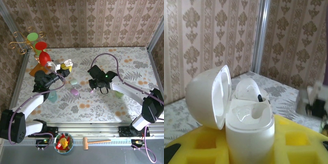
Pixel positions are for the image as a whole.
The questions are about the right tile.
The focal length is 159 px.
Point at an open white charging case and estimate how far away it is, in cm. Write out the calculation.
Pixel: (247, 107)
Endpoints: (202, 72), (270, 151)
Span in the image = √((270 − 202)² + (151 − 72)²) = 104 px
True span ≈ 4.6 cm
Depth = focal length × true span / span in the image = 159 × 4.6 / 104 = 7.0 cm
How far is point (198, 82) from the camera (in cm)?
6.9
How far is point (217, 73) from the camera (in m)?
0.08
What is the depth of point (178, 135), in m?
0.43
